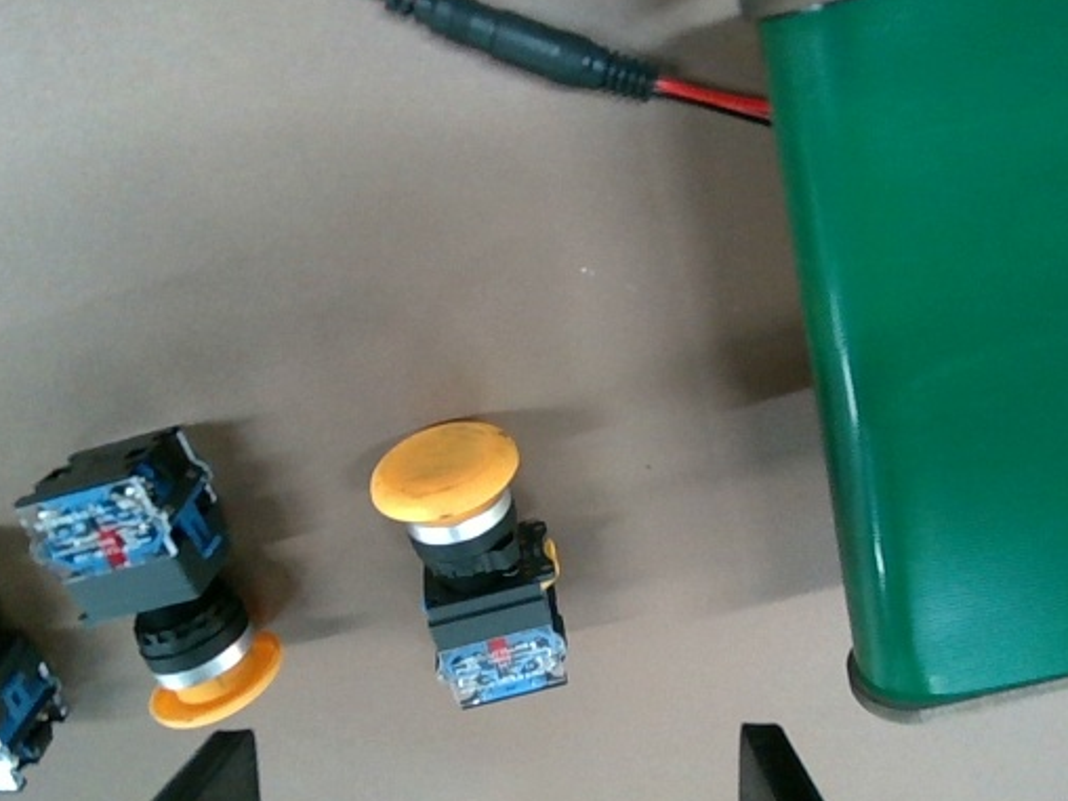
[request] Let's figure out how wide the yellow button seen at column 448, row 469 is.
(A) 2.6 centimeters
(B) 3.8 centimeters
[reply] (B)
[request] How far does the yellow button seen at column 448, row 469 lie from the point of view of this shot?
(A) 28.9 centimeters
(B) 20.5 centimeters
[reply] (B)
